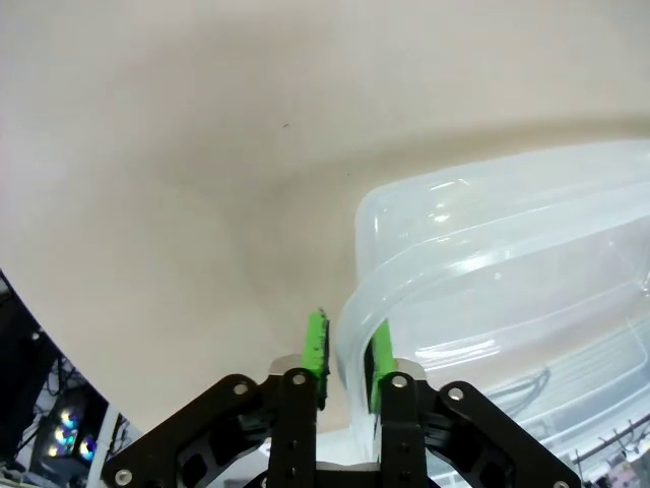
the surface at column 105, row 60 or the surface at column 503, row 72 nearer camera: the surface at column 105, row 60
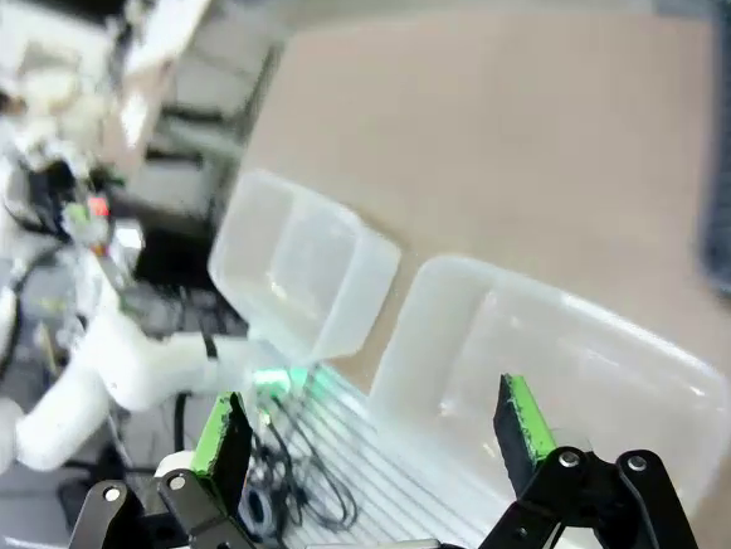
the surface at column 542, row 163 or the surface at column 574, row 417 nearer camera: the surface at column 574, row 417
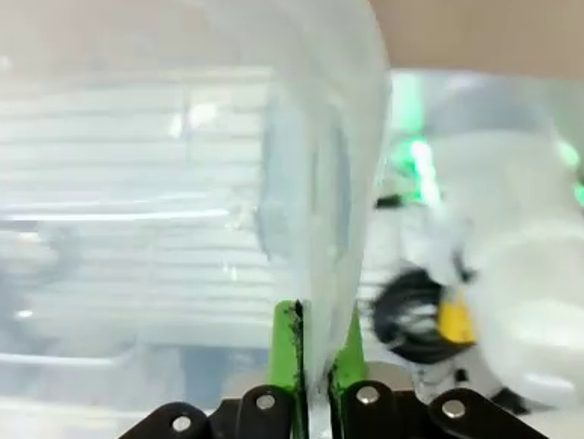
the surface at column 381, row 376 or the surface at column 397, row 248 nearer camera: the surface at column 381, row 376
